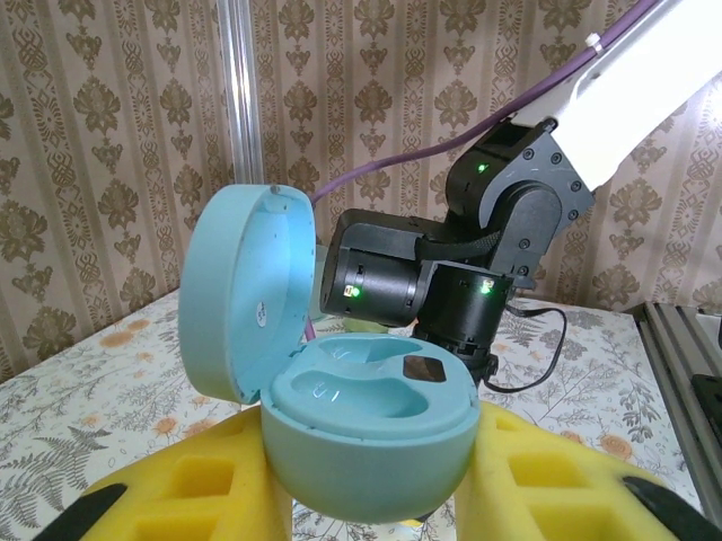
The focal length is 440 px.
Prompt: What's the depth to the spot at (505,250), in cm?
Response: The spot at (505,250) sits about 25.7 cm away.

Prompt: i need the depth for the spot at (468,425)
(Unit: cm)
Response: Approximately 7.4 cm.

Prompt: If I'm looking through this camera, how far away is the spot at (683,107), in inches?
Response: It's roughly 23.3 in from the lens.

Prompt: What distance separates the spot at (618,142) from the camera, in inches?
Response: About 10.1 in.

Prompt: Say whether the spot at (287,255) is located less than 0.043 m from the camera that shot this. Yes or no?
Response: No.

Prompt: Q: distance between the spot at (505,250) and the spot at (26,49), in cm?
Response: They're about 57.8 cm apart.

